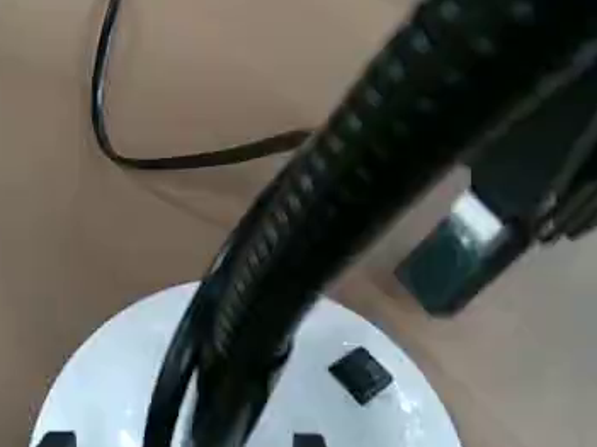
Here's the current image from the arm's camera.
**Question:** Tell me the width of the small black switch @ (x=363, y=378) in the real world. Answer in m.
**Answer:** approximately 0.016 meters

